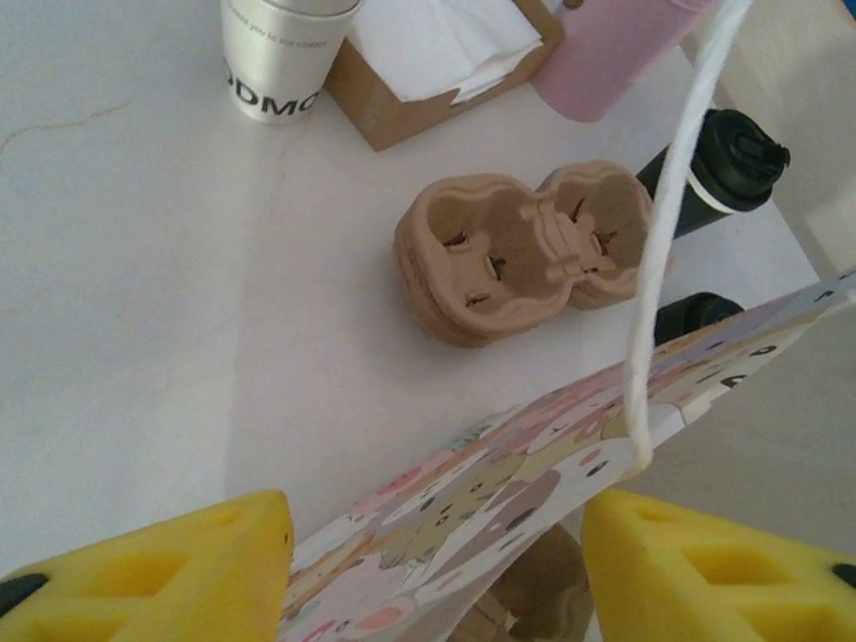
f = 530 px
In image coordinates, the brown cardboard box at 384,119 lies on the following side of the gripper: left.
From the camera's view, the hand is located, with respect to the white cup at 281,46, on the right.
